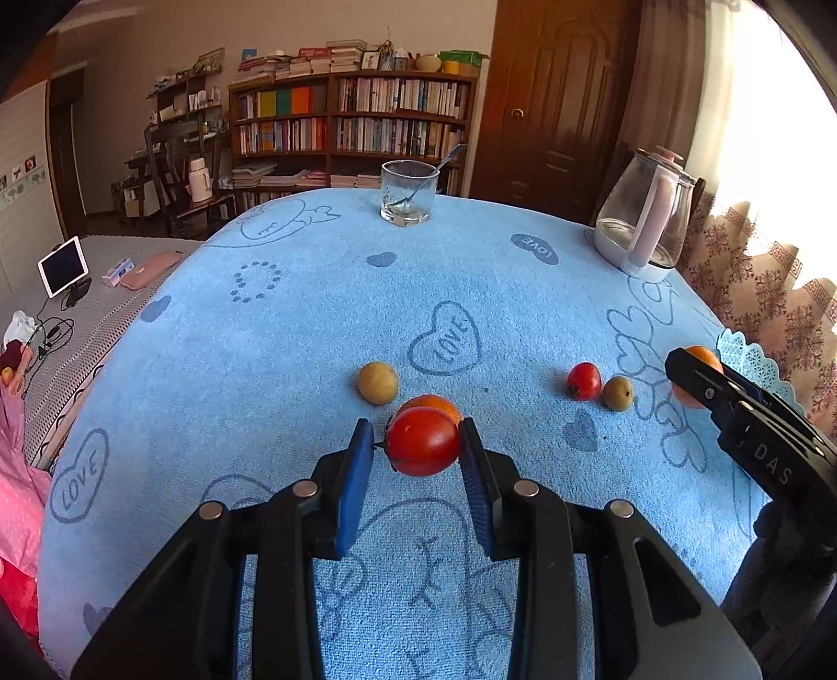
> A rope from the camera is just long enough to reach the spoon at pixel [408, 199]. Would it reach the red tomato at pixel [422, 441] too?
yes
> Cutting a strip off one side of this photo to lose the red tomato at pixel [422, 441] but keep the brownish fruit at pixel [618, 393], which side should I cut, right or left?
left
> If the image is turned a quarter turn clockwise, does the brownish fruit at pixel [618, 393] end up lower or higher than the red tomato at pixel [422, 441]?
lower
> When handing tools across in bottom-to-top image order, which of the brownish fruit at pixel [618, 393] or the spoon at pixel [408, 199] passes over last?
the spoon
